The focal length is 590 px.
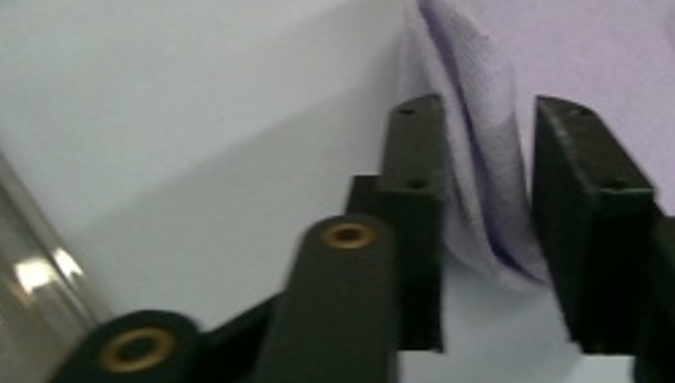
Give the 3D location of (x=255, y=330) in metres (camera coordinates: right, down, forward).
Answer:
(-0.009, 0.016, 0.071)

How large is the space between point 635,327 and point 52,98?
0.348ft

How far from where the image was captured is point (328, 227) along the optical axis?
73mm

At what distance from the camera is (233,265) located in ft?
0.370

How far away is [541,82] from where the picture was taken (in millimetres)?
143

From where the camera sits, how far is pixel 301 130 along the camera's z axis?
127mm

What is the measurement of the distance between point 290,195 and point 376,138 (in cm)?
2.4

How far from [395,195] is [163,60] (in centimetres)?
7.0

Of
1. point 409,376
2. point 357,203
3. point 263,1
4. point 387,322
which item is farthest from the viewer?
point 263,1

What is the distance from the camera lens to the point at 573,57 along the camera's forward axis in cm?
15.3

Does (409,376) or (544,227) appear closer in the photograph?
(544,227)

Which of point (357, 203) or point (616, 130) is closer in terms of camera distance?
point (357, 203)

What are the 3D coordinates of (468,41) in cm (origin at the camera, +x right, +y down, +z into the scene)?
(2.3, -2.6, 10.0)

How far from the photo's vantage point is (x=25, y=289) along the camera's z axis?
100 millimetres

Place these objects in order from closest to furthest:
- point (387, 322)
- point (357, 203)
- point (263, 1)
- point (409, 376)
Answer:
point (387, 322)
point (357, 203)
point (409, 376)
point (263, 1)

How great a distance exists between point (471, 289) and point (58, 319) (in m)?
0.075

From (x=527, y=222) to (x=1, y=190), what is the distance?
3.44 inches

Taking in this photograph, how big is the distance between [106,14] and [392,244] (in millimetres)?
87

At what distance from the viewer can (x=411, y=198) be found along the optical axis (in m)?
0.075

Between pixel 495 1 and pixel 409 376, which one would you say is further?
pixel 495 1

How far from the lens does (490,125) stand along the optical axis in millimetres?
98

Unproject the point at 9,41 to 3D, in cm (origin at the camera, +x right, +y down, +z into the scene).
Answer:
(-6.0, -2.8, 11.7)

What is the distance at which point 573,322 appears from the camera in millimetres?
79
